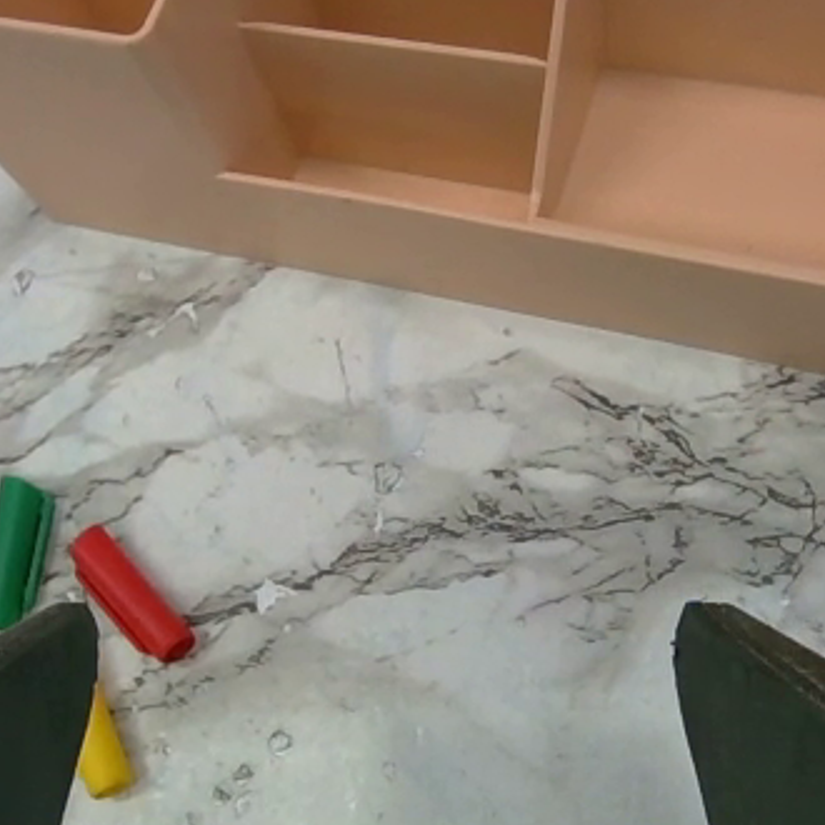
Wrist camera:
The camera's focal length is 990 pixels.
Which side of the frame must the red cap at (x=106, y=571) be shifted toward so it is in line with the gripper?
A) left
B) right
Answer: B
Keeping the camera still, which direction would the green cap at (x=21, y=521) have to move to be centred left-to-right in the image? Choose left or right.
A) right
B) left
Answer: A
